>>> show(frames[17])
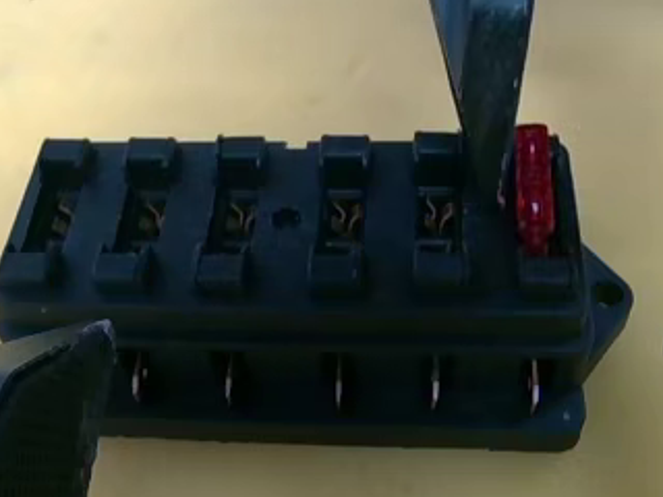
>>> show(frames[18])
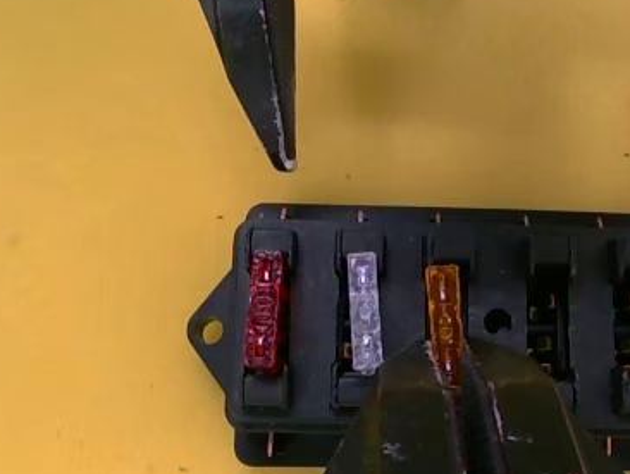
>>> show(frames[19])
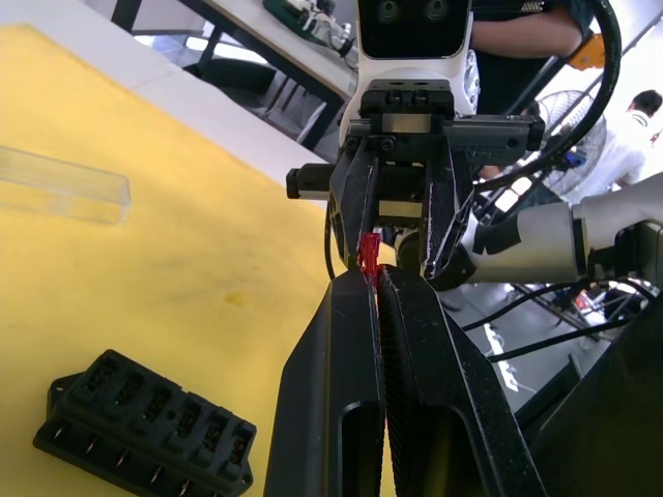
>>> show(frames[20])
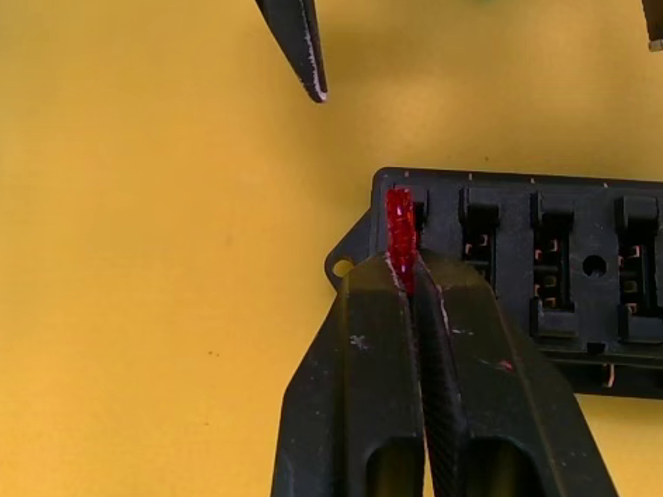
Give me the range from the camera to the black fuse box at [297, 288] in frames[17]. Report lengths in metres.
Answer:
0.12
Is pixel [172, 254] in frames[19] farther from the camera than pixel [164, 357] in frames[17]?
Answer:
Yes.
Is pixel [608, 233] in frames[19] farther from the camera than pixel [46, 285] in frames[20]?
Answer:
Yes.
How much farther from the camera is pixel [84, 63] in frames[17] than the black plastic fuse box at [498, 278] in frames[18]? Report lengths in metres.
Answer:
0.09
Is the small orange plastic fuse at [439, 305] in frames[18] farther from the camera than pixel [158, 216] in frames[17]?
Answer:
No.
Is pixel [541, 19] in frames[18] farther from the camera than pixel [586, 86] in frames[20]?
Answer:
Yes.
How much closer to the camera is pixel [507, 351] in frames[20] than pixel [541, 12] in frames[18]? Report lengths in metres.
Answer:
0.09
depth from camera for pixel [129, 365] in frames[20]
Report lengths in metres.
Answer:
0.13
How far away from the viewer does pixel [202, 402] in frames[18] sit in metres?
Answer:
0.13
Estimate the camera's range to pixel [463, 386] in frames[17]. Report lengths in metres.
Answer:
0.13
